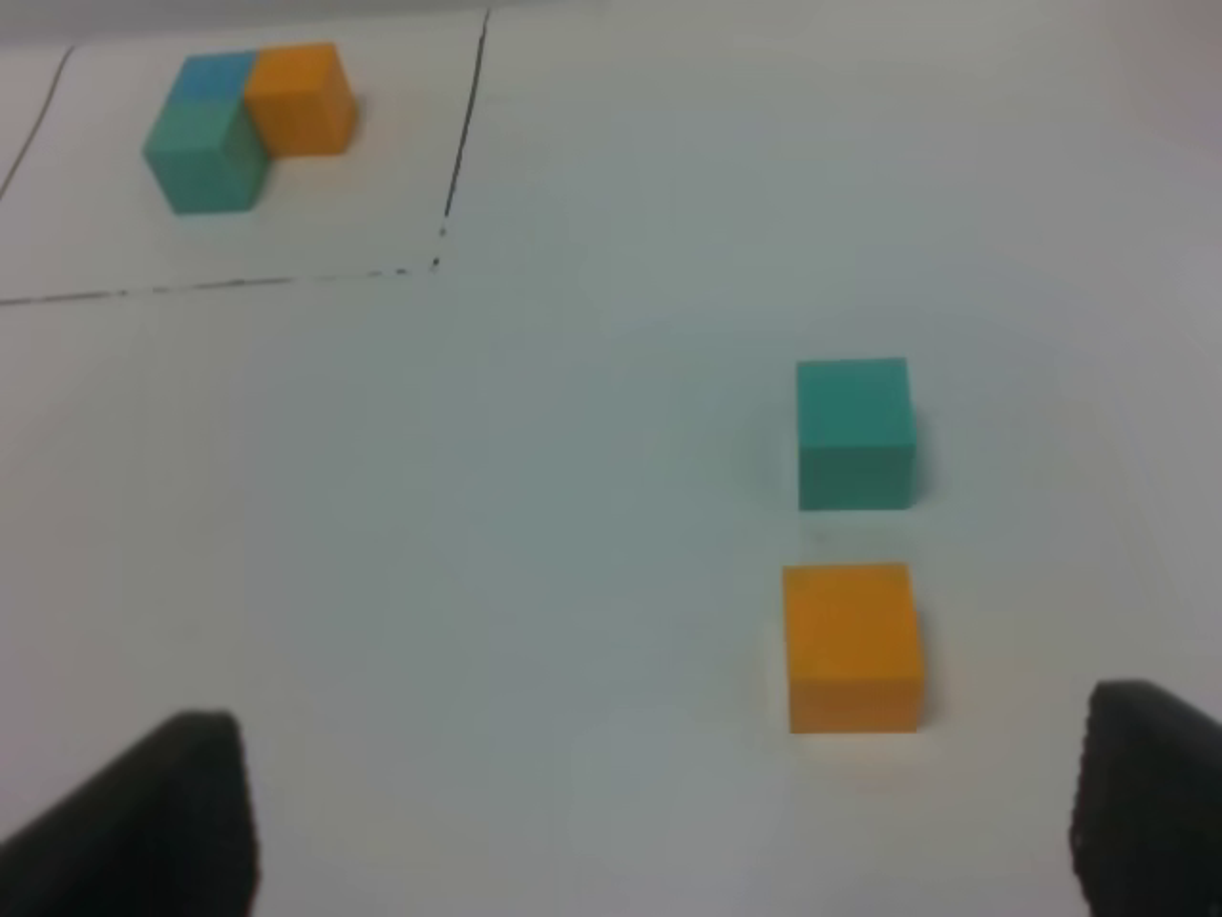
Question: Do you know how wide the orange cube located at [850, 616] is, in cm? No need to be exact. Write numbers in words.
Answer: Four centimetres.

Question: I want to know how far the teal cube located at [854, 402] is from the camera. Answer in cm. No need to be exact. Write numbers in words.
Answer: Forty centimetres.

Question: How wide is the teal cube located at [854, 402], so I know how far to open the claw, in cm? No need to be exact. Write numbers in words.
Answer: Four centimetres.

